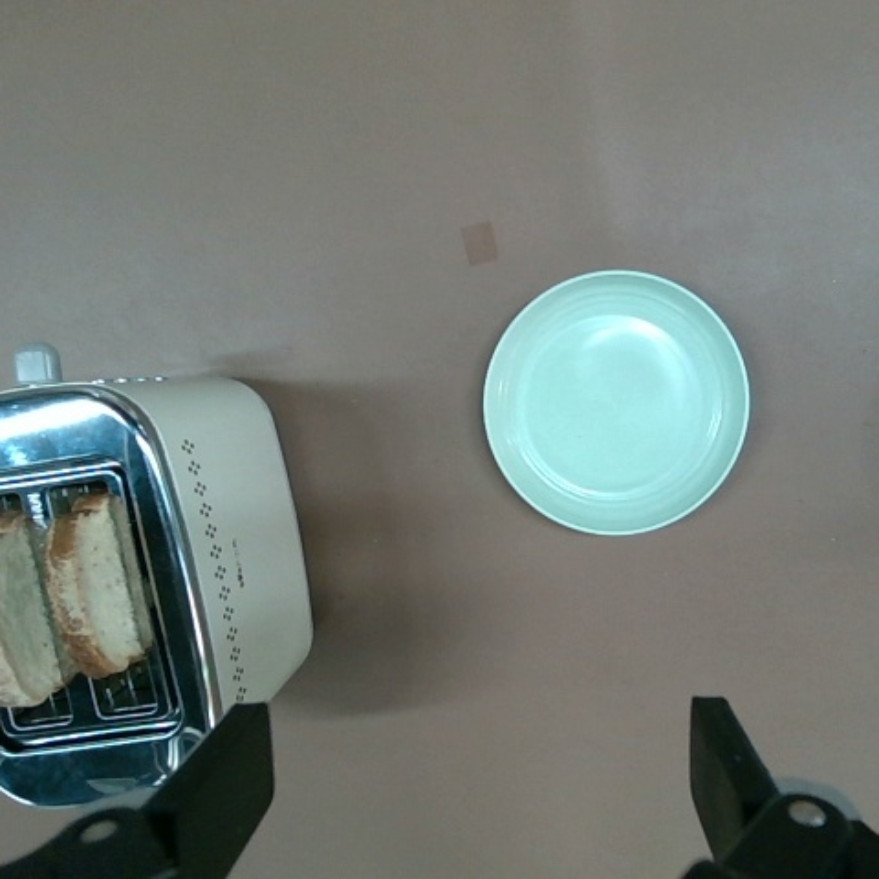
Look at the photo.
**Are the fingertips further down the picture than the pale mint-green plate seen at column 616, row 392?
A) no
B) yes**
B)

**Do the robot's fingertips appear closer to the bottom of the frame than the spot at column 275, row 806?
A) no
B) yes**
A)

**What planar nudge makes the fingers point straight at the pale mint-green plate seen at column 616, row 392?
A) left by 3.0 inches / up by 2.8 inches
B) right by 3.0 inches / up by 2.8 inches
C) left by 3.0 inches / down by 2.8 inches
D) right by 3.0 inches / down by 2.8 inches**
B)

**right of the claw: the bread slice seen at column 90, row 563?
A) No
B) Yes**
A)

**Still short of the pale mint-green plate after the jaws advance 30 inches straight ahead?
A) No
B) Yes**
A)

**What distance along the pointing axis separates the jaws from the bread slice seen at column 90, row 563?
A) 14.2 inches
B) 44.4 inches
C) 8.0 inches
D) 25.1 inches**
C)

